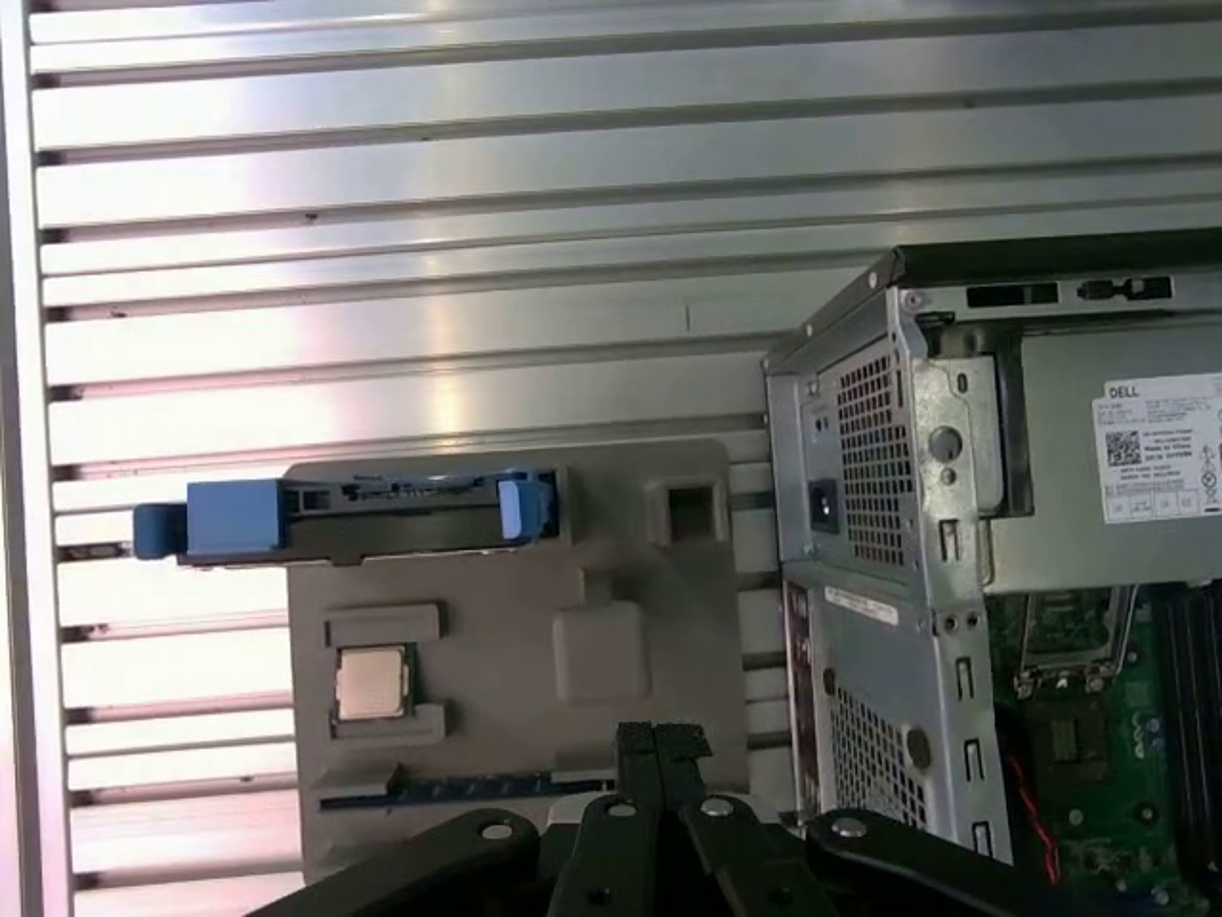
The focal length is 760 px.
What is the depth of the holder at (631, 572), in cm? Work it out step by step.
Actual span ~ 21.9 cm
Opposite edges: (293, 675), (735, 584)
Span in pixels = sqrt((735 - 293)**2 + (675 - 584)**2) = 451 px
Depth = focal length * actual span / span in pixels = 760 * 21.9 / 451 = 36.9 cm
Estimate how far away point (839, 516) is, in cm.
32.5
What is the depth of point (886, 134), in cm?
39.2
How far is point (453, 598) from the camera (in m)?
0.37
